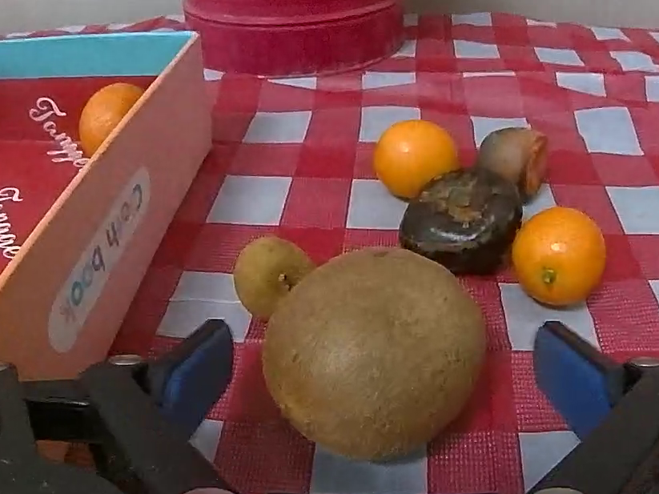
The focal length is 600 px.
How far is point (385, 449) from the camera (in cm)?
13.2
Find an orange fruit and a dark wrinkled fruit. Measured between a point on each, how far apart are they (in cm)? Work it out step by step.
Orange fruit: at (560, 246), depth ≈ 18.0 cm
Dark wrinkled fruit: at (466, 216), depth ≈ 20.0 cm
Gap in the image plane ≈ 2.8 cm
Depth gap = 20.0 - 18.0 = 2.0 cm
Straight-line distance = √(gap in the image plane² + depth gap²) = √(2.8² + 2.0²) = 3.4 cm
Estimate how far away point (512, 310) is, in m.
0.193
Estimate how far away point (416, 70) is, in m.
0.363
